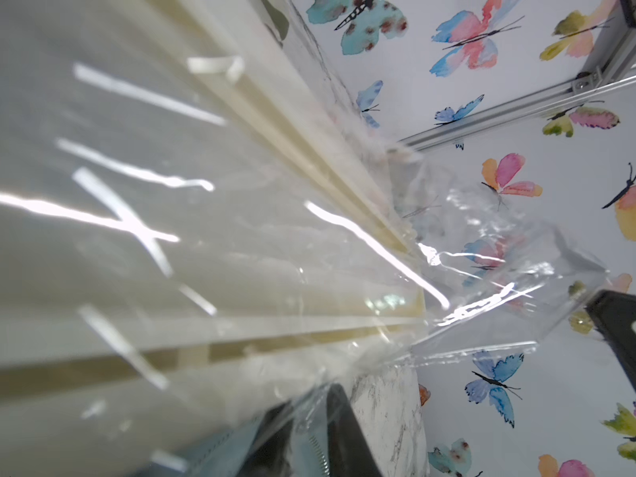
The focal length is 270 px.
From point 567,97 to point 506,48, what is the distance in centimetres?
20.9

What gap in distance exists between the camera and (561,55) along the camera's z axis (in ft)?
1.59

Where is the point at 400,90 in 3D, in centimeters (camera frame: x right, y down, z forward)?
(15.1, -25.8, 51.1)

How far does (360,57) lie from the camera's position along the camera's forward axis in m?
0.42

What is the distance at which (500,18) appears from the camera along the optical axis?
1.317 ft

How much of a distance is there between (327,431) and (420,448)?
61.5cm

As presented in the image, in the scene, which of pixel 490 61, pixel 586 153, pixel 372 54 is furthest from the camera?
pixel 586 153

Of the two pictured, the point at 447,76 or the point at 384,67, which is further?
the point at 447,76

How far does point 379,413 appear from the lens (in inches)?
13.70

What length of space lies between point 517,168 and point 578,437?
49.6 cm

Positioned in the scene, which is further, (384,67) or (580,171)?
(580,171)

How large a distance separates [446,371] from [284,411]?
2.188ft

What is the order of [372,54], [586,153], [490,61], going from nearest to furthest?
1. [372,54]
2. [490,61]
3. [586,153]

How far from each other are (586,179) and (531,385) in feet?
1.29

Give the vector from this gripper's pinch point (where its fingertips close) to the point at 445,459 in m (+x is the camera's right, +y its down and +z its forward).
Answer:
(0.287, 0.412, 0.509)

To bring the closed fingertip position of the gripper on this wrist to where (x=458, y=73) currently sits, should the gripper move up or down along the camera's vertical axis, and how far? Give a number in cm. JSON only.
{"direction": "up", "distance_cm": 32.7}

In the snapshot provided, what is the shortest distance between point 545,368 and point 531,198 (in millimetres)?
320

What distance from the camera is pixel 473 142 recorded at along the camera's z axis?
2.114 feet

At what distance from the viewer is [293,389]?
83mm

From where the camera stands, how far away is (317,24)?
359 millimetres

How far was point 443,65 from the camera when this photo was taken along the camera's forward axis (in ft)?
1.54

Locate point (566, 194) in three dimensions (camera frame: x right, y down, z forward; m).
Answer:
(0.494, -0.081, 0.560)

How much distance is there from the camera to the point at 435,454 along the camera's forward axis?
2.010 ft

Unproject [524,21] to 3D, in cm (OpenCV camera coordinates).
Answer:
(30.3, -29.9, 41.4)

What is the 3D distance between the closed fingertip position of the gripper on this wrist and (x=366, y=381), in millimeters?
257
